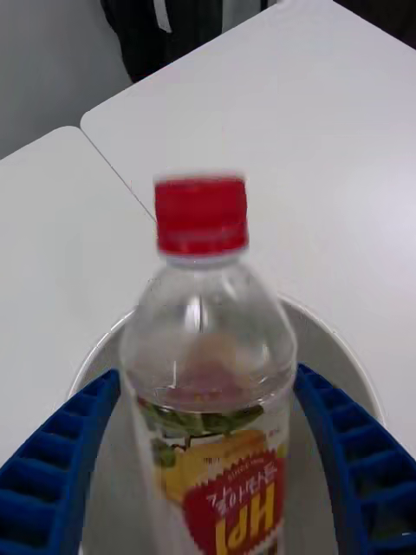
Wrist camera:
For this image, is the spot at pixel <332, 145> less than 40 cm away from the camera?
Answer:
no
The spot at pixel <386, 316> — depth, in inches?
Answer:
~18.0 in
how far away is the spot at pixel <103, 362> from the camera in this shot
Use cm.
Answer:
~24.9 cm
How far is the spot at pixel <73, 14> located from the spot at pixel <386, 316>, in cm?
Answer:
~118.8 cm
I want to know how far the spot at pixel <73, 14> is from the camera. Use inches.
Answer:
~39.5 in
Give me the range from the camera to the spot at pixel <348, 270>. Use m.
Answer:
~0.486 m
